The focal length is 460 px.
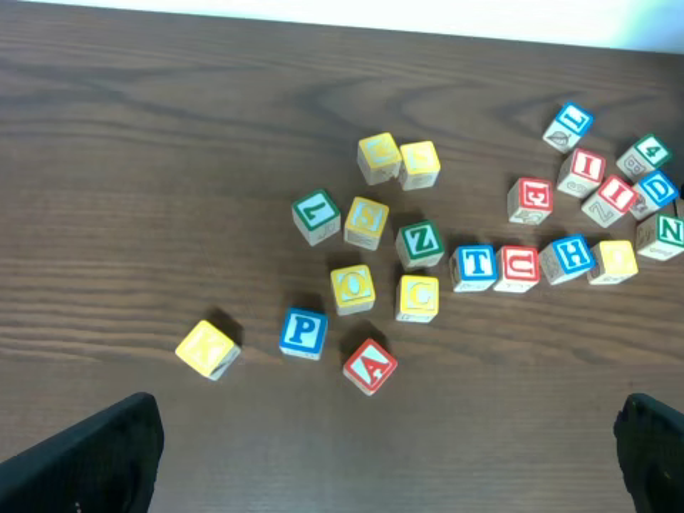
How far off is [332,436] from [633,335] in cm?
26.9

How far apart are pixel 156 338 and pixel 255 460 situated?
0.121 m

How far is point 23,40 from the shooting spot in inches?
18.55

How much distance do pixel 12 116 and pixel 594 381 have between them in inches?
22.00

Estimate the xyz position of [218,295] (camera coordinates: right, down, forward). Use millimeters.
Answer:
(-98, 32, 385)

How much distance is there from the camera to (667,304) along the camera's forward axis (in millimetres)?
389

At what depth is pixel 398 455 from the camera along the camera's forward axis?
343mm

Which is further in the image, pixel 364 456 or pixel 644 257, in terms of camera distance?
pixel 644 257

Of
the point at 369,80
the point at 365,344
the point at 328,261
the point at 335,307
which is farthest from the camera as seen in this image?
the point at 369,80

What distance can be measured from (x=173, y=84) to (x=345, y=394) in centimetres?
33.1

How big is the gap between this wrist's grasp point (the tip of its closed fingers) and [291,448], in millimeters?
276

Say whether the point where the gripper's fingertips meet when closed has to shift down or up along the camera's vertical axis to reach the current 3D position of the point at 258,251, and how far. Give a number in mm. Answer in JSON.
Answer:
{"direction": "up", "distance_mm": 38}

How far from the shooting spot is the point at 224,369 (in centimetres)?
36.0

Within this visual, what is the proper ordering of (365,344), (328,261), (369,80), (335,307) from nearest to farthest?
(365,344) → (335,307) → (328,261) → (369,80)

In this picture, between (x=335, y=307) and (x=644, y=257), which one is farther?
(x=644, y=257)

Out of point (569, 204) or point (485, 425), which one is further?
point (569, 204)

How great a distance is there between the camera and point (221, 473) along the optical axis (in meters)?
0.338

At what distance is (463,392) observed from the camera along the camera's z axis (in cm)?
36.0

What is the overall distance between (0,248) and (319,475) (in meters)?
0.311

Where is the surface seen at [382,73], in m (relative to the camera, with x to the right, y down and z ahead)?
(0.042, -0.187, 0.470)

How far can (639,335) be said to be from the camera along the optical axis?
1.241 feet

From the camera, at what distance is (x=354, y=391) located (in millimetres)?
359

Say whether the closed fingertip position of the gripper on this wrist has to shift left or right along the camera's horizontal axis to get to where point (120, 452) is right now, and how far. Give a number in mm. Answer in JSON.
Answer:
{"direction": "left", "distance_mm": 47}

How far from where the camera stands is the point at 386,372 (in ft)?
1.100

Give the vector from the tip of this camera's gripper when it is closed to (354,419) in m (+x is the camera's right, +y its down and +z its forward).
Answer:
(0.002, 0.090, 0.257)

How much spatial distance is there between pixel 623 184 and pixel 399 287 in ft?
0.751

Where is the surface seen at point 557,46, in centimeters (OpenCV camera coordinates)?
(24.0, -23.4, 49.2)
